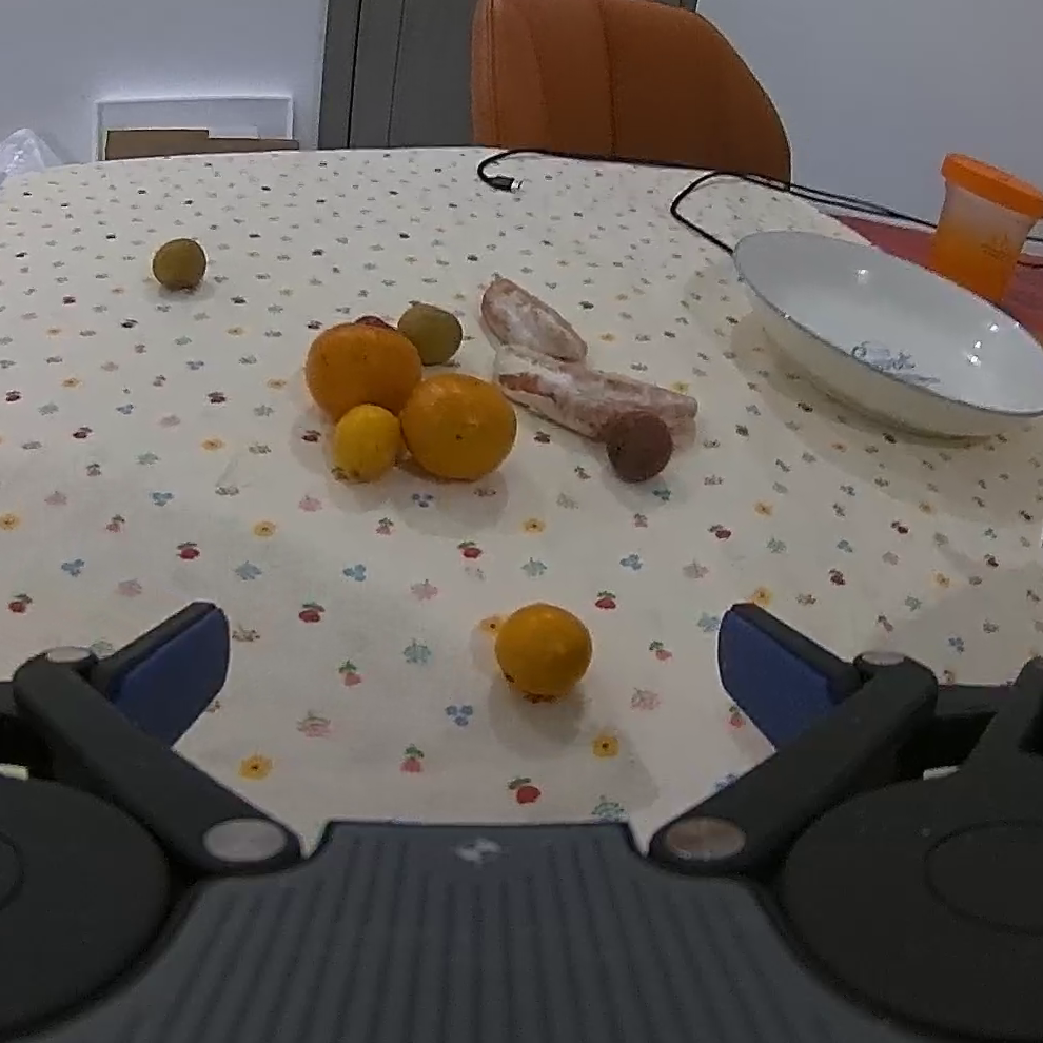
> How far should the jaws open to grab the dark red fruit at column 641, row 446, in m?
Approximately 0.027 m.
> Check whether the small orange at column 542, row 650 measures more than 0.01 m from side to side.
Yes
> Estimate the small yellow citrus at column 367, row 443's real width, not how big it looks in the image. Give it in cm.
Approximately 2.5 cm.
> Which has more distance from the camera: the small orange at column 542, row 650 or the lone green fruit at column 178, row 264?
The lone green fruit is the more distant one.
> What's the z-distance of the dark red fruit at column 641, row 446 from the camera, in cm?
Its depth is about 28.8 cm.
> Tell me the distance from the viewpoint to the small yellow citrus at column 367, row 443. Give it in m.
That's 0.266 m.
